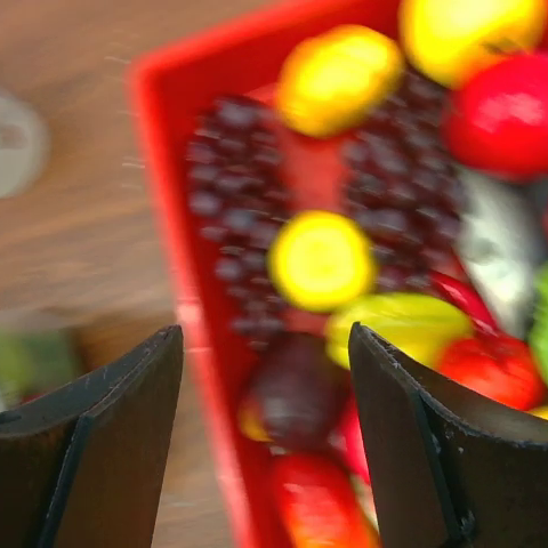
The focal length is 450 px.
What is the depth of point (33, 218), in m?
0.431
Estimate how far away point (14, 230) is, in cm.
43.5
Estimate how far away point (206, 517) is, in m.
0.379
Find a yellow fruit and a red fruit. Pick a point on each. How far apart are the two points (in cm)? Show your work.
Yellow fruit: at (453, 39), depth ≈ 27.6 cm
Red fruit: at (516, 120), depth ≈ 25.6 cm
Difference in the image plane ≈ 6.4 cm
Depth difference = 27.6 − 25.6 = 2.0 cm
Total distance = √(difference in the image plane² + depth difference²) = √(6.4² + 2.0²) = 6.7 cm
